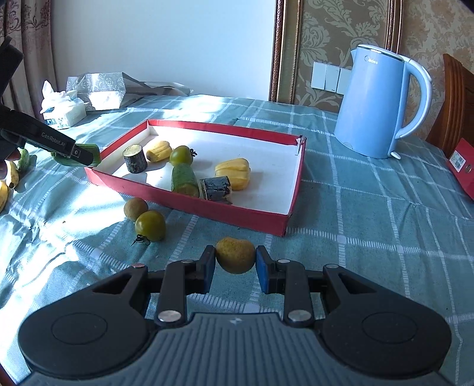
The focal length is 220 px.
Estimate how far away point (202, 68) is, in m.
0.698
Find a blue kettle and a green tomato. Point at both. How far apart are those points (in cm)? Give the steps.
Blue kettle: at (369, 122), depth ~ 37.2 cm
Green tomato: at (181, 154), depth ~ 31.7 cm
Gap in the image plane ~ 36.2 cm
Depth gap = 37.2 - 31.7 = 5.5 cm
Total distance = sqrt(gap in the image plane**2 + depth gap**2) = sqrt(36.2**2 + 5.5**2) = 36.6 cm
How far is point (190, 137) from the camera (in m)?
0.409
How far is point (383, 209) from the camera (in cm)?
27.8
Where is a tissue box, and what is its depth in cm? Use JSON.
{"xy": [58, 117], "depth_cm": 48.2}
